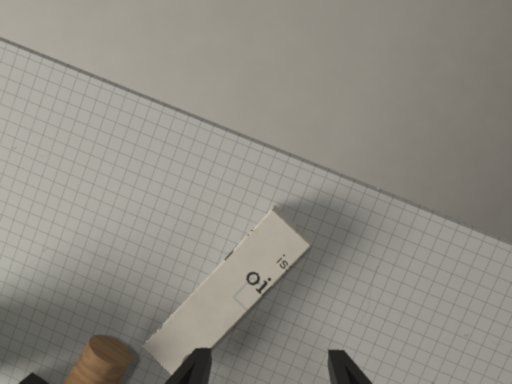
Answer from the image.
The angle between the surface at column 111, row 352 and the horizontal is 90°.
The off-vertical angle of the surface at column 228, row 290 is 90°.
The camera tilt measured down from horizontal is 83°.
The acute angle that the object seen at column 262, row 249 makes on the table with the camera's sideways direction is 47°.
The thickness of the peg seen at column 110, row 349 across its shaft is 2.8 centimetres.
